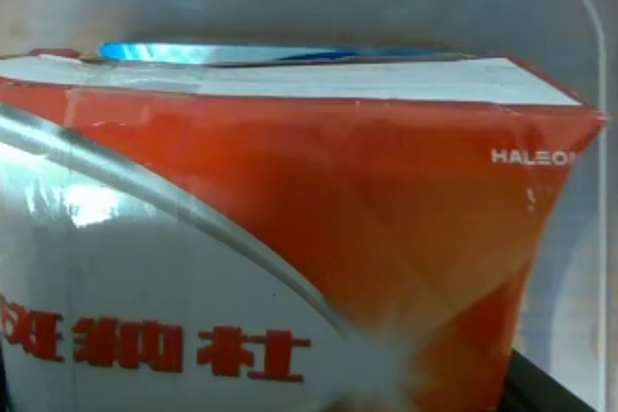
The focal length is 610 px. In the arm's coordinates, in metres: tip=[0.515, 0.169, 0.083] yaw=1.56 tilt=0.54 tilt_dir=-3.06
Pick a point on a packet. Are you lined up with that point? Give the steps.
Packet: pixel (268, 221)
Where the gripper would land: (238, 358)
Gap right in the image ≈ 0.006 m
Gap up in the image ≈ 0.023 m
Image right, in the arm's axes = (cos(yaw), sin(yaw)) = (cos(1.56), sin(1.56)) = (0.011, 1.000)
Image up, in the arm's axes = (-sin(yaw), cos(yaw)) = (-1.000, 0.011)
Move = gap right * image right + gap up * image up = 0.006 * (0.011, 1.000) + 0.023 * (-1.000, 0.011) = (-0.023, 0.006) m
New position = tip + move = (0.515, 0.169) + (-0.023, 0.006) = (0.492, 0.175) m
Distance to move = sqrt((-0.023)^2 + 0.006^2) = 0.024 m
Lined up (within 0.02 m)? 0.024 >= 0.02, so no
